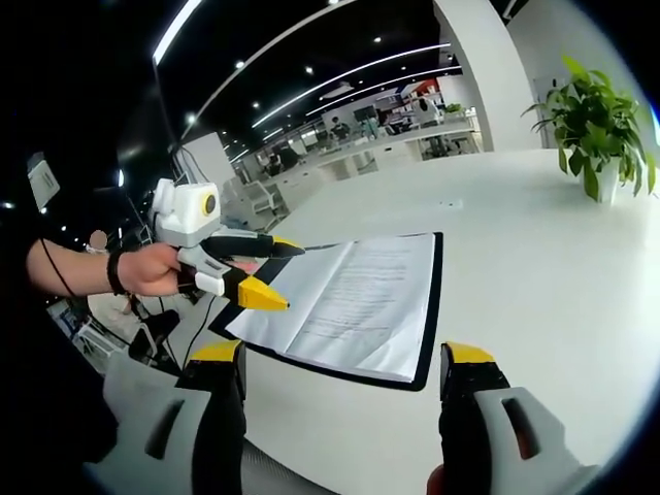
The depth of the folder located at (356,299) is 33.8 centimeters.
The depth of the surface at (302,128) is 480.2 centimeters.
The distance separating the surface at (488,369) and the folder located at (356,299) is roughly 25.8 centimeters.
Between the surface at (386,105) and the surface at (189,234), the nearer to the camera turns out to be the surface at (189,234).
From the surface at (386,105) to the surface at (479,359) it is 538.1 centimeters.
Given the surface at (488,369) and the surface at (257,145), the farther one from the lens is the surface at (257,145).
